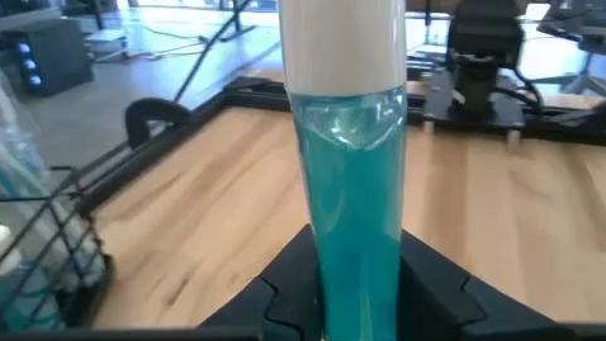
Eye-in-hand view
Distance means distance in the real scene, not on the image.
What's the as-the-crow-flies distance from pixel column 538, row 24 to pixel column 135, row 67? Round it.

312 centimeters

Given pixel column 118, row 88 and pixel column 430, row 256, return the one closer to the camera.

pixel column 430, row 256

quick check: pixel column 384, row 315 or pixel column 538, row 24 closer to cam?

pixel column 384, row 315

how far away is pixel column 135, row 67 from the camera in this shot
Round it.

355 centimeters

Next, the distance between pixel column 118, row 88 and pixel column 384, row 315. Round it.

341 centimeters

